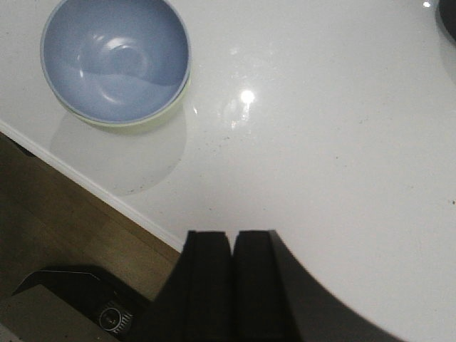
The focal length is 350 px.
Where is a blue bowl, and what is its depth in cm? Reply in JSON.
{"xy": [116, 55], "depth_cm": 37.7}
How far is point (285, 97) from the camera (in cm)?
40.1
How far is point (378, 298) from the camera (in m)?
0.324
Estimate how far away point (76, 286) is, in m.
0.947
